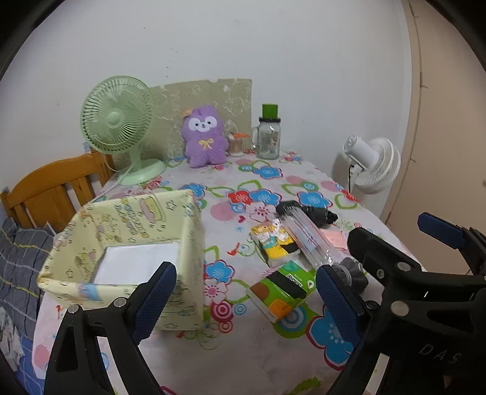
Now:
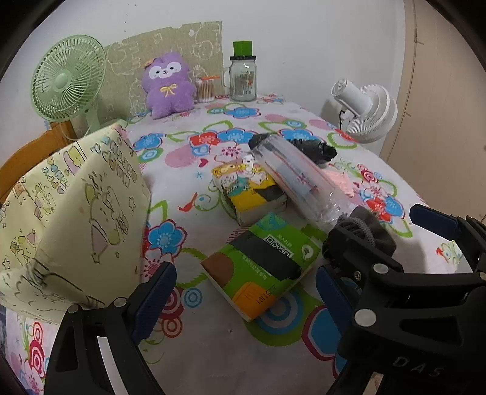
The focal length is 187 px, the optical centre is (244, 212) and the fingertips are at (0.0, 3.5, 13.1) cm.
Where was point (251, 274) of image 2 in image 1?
[278, 294]
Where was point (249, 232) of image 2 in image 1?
[277, 272]
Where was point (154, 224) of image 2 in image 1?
[209, 262]
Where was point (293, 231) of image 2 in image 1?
[303, 272]
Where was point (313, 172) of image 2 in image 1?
[318, 236]
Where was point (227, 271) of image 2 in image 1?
[265, 292]
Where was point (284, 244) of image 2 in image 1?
[297, 279]
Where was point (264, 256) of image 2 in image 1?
[286, 285]
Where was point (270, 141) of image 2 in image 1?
[292, 211]
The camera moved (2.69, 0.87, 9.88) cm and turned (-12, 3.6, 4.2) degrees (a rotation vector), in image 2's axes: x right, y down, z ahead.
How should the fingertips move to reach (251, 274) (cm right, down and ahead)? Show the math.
Same point in image 1: (278, 294)
Lens distortion: too large to triangulate
Estimated depth: about 11.5 cm
Right of the camera: about 0.4 cm
Down from the camera: about 4.0 cm
From the fingertips = (right, down, depth) - fingertips = (0.4, 4.0, 11.5) - (0.0, 3.5, 13.1) = (0.4, 0.5, -1.6) cm
Between the fingers? yes
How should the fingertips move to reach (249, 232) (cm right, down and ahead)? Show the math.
Same point in image 1: (277, 272)
Lens distortion: too large to triangulate
Estimated depth: about 13.9 cm
Right of the camera = (x - centre x) * depth / focal length = (249 - 244) * 13.9 / 187 = 0.4 cm
Down from the camera = (y - centre y) * depth / focal length = (232 - 212) * 13.9 / 187 = 1.5 cm
From the fingertips = (right, down, depth) - fingertips = (0.4, 1.5, 13.9) - (0.0, 3.5, 13.1) = (0.4, -2.0, 0.8) cm
Between the fingers? maybe
